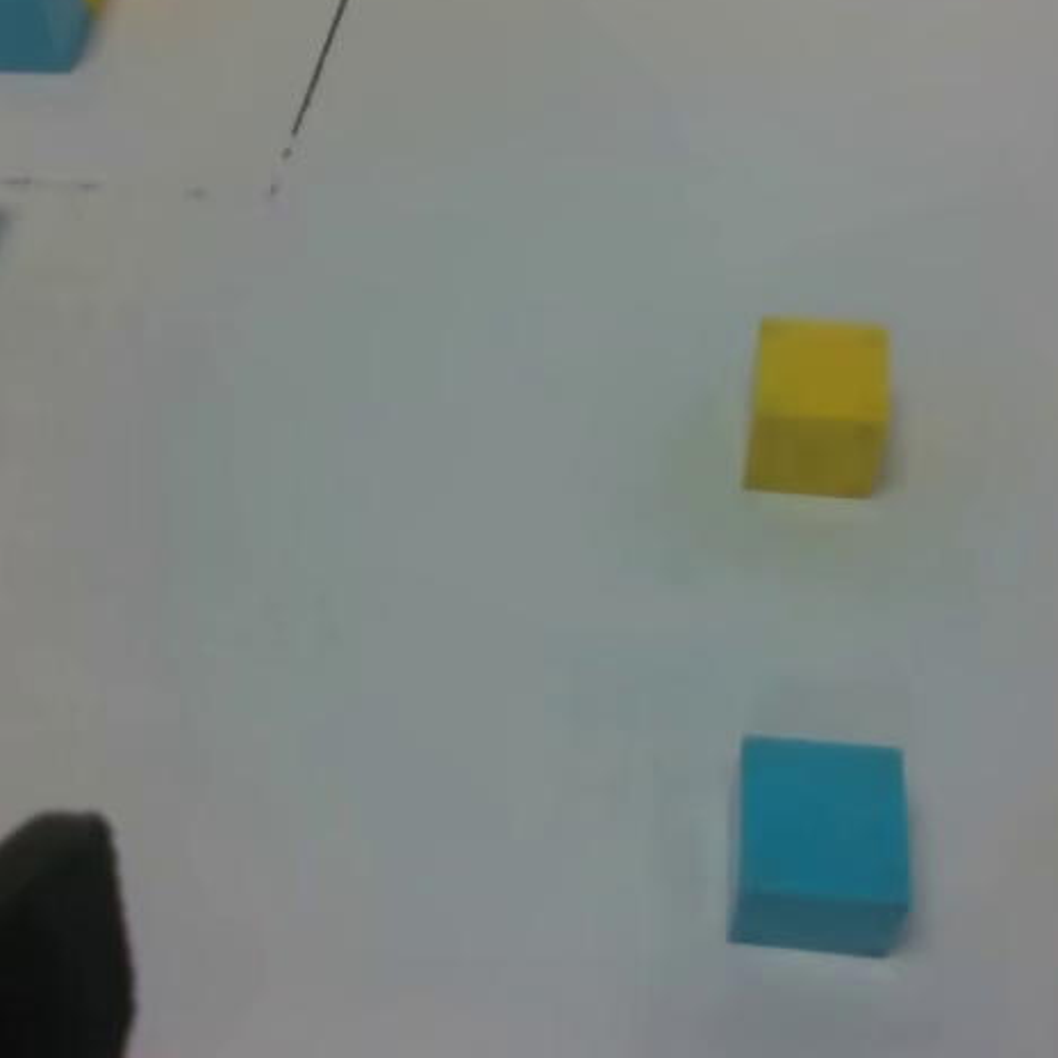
- Does the blue block at (824, 858) have a width above 7 centimetres?
- no
- Does the yellow cube at (820, 415) measure narrower than 6 centimetres?
- yes
- relative to the yellow cube at (820, 415), is the blue block at (824, 858) down or up in the photo
- down
